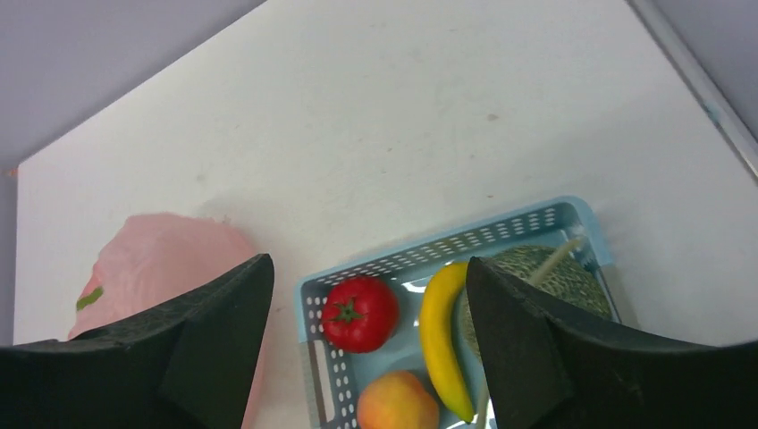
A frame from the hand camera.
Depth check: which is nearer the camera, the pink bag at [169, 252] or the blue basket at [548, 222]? The blue basket
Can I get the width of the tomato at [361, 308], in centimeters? 8.0 centimeters
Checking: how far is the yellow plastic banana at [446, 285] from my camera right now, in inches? 15.6 inches
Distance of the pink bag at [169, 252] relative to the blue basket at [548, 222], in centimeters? 41.3 centimeters
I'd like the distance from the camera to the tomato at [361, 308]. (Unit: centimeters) 39.0 centimeters
